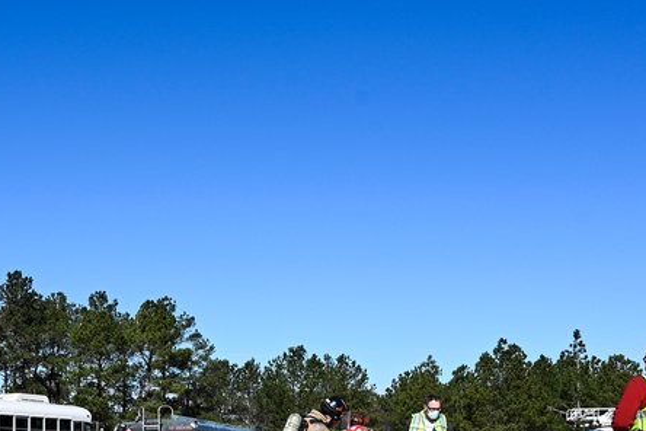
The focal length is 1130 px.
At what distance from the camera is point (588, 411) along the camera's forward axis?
4961 cm

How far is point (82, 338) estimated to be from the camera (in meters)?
70.3

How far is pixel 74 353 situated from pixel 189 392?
27.2ft

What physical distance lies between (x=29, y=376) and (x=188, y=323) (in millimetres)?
11199

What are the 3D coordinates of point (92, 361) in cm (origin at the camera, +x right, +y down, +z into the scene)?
(-1480, 936, 7096)

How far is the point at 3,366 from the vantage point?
72.3 meters

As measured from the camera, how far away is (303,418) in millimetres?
12305

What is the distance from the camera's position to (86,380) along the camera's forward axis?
2778 inches

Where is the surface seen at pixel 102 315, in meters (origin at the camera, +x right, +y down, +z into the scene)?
(-14.27, 6.42, 71.85)

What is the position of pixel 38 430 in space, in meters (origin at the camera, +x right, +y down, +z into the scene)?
(-7.74, 5.83, 29.81)

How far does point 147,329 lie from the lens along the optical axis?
72828mm

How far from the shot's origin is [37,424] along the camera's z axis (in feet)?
97.6

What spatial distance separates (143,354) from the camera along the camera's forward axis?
73142 mm

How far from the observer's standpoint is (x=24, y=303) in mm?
72876
